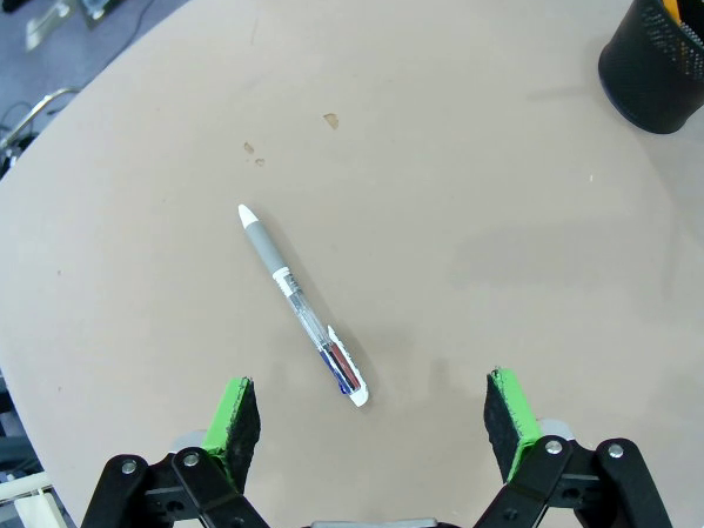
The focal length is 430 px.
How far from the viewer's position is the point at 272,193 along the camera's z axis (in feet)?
0.865

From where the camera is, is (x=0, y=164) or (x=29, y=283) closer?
(x=29, y=283)

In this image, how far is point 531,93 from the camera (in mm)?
247

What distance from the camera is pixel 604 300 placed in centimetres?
22.4

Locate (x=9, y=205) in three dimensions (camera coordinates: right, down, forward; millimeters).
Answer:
(-322, -56, 306)

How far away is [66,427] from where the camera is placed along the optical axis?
268mm

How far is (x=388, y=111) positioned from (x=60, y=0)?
92.52 inches

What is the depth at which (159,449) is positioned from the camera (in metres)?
0.254

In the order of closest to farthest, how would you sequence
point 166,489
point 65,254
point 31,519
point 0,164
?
point 166,489 < point 65,254 < point 31,519 < point 0,164

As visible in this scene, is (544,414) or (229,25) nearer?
(544,414)

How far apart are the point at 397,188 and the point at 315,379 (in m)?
0.123

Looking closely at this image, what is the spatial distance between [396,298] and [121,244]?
19.8cm

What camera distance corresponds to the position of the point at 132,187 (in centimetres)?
28.2

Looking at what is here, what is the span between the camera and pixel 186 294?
26.4cm

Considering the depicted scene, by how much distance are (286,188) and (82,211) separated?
0.173 m

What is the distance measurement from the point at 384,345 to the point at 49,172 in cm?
31.6

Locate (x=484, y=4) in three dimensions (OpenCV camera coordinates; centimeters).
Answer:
(9.6, -18.9, 26.0)

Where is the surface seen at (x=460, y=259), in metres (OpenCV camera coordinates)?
(0.062, -0.003, 0.241)

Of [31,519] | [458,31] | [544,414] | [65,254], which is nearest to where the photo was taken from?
[544,414]

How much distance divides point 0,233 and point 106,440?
0.223 meters

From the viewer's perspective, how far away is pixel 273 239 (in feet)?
0.852

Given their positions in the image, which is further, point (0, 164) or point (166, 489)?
point (0, 164)

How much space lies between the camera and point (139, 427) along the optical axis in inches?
10.17
